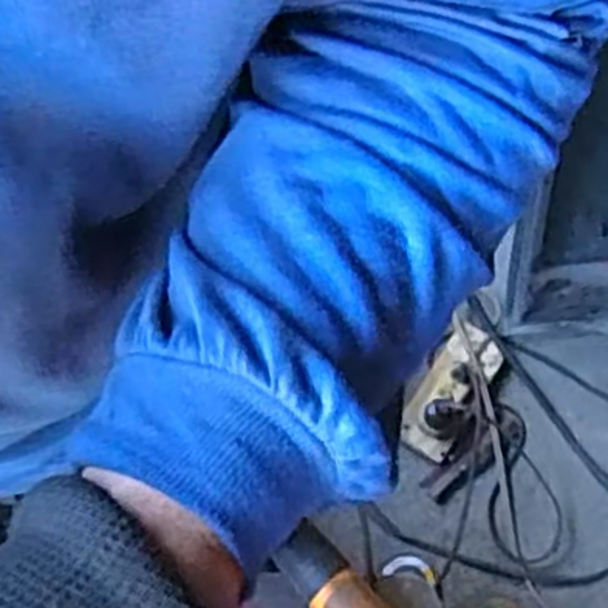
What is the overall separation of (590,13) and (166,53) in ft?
0.495

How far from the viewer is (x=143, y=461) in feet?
0.794

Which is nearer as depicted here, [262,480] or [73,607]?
[73,607]

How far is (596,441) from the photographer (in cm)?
138.8

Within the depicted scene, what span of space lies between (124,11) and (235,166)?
7.6 cm

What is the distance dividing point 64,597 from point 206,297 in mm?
85

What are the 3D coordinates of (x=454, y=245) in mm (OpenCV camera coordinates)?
(45, -18, 291)

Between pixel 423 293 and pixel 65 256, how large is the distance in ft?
0.380

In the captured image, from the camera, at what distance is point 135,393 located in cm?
26.5

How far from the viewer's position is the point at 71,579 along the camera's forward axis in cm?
21.3

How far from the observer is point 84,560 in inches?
8.50

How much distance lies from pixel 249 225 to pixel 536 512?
3.768 ft

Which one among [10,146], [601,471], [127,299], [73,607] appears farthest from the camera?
[601,471]

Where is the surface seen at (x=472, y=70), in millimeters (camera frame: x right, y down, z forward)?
(53, -74, 305)

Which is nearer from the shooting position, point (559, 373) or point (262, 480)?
point (262, 480)

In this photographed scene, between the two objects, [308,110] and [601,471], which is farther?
[601,471]

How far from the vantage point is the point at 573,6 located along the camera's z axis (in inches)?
12.54

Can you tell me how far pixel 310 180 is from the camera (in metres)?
0.291

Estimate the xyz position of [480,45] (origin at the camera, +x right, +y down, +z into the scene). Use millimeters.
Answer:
(56, -83, 308)

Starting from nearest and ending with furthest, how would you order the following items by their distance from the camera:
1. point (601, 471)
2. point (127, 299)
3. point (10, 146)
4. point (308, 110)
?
point (10, 146), point (308, 110), point (127, 299), point (601, 471)

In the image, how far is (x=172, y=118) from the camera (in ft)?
1.002

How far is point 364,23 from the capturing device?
0.321 metres

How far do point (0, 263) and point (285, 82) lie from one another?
0.106 metres
